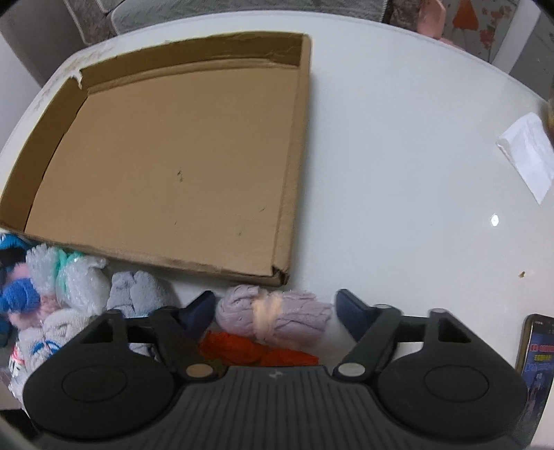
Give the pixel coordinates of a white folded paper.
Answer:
(529,155)

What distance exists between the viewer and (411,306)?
0.431ft

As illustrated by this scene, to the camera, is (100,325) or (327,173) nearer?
(100,325)

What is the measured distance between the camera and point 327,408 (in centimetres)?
4.5

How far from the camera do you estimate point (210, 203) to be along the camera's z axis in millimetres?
151

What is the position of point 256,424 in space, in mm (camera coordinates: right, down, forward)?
(-5, 36, 40)

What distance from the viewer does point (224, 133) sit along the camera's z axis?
167mm

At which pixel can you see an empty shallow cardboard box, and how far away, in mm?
[166, 166], 165 mm

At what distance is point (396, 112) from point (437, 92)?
2.94 inches

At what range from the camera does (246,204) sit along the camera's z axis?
0.147 metres

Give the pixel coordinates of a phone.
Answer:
[534, 352]

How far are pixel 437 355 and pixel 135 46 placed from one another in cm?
45.6

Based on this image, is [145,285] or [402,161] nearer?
[145,285]

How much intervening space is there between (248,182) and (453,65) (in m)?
0.308

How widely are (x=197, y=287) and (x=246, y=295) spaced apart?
37 mm

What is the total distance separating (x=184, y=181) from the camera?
15.9 cm

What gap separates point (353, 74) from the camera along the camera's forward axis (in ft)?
0.645

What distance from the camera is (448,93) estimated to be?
0.192 metres

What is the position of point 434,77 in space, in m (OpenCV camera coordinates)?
(0.166, -0.177, 0.200)

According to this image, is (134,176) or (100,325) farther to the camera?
(134,176)
